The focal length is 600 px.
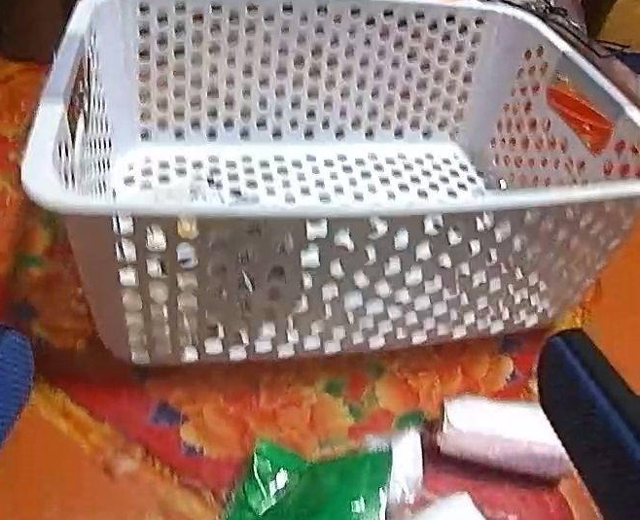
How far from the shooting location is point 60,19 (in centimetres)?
46.3

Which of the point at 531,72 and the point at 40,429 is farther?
the point at 531,72

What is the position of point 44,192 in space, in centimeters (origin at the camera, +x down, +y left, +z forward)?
(-2.1, 9.4, 18.9)

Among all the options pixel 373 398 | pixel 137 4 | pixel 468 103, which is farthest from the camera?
pixel 468 103

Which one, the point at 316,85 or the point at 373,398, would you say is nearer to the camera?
the point at 373,398

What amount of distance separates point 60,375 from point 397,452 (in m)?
0.17

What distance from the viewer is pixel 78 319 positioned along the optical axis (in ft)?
1.00

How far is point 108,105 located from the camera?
1.159ft

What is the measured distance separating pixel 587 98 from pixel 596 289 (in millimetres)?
129

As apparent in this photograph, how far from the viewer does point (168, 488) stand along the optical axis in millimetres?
251

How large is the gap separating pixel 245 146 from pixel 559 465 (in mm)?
291

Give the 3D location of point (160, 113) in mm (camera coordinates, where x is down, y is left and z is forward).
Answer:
(-97, 108, 384)

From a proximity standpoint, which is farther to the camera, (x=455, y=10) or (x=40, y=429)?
(x=455, y=10)

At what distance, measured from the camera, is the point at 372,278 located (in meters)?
0.25

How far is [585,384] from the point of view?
9.6 centimetres

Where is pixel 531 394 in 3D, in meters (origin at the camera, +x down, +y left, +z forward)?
(0.077, -0.117, 0.314)

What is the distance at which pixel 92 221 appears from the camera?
7.87 inches

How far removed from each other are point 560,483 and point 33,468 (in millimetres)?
253

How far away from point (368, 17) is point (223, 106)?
115 mm

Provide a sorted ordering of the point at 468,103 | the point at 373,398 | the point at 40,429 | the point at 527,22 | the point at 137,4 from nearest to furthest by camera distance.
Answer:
the point at 40,429 → the point at 373,398 → the point at 137,4 → the point at 527,22 → the point at 468,103

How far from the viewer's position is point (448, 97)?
16.71 inches

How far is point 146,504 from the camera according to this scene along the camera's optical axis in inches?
9.54

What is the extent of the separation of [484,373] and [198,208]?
19.8 cm
